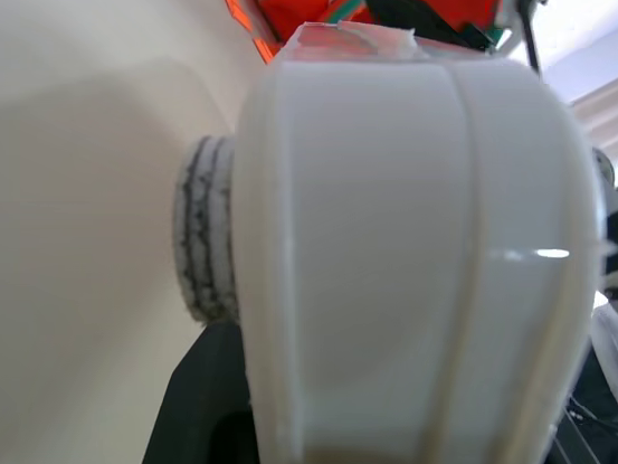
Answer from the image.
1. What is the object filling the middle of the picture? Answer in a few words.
A smooth, glossy white plastic casing
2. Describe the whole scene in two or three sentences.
A glossy white, rounded plastic object fills most of the view, very close to the camera. A grey, ridged round part sticks out from its left side, with a plain pale surface beyond it. Bright red-orange and dark green items show at the top, and dark, blurry clutter is visible along the right edge.
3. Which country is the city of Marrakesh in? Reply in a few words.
Morocco
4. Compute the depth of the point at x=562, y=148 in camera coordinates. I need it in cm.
5.5
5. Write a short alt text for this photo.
Close-up of a rounded white plastic object
